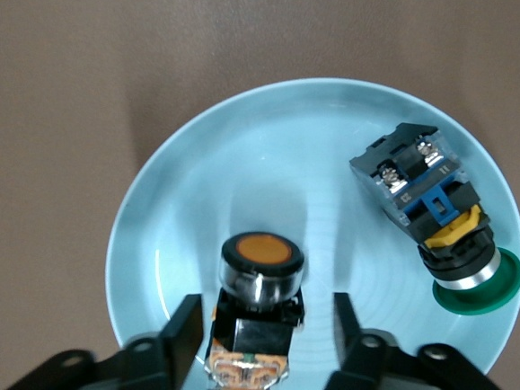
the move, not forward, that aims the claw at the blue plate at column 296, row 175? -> 1.3 cm right, 6.4 cm up
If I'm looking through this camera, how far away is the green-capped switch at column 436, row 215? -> 12.8 cm
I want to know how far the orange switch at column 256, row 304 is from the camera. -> 14.3 cm
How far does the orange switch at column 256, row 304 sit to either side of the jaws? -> 0.4 cm left
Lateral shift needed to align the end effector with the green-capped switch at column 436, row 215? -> 6.4 cm right
